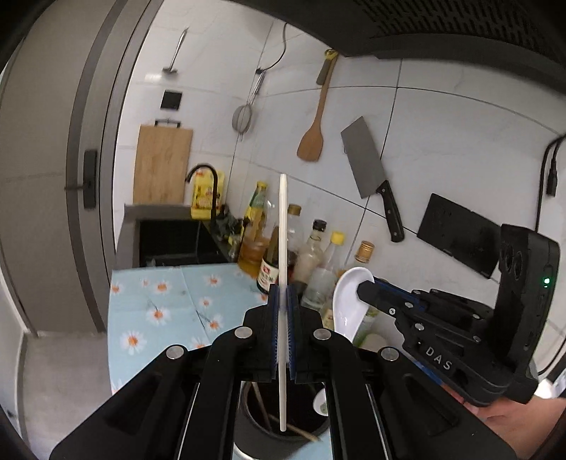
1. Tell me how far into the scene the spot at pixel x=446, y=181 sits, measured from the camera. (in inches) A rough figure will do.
The spot at pixel x=446, y=181 sits about 12 in away.
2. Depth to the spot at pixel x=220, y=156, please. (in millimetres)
About 1007 mm from the camera.
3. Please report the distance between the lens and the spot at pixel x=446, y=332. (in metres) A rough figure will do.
Maybe 0.10 m.
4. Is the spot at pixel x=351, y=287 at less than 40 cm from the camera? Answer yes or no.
Yes.
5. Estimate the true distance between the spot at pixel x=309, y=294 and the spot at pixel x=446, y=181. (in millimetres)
Around 396 mm.
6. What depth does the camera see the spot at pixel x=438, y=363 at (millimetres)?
84 mm or so.
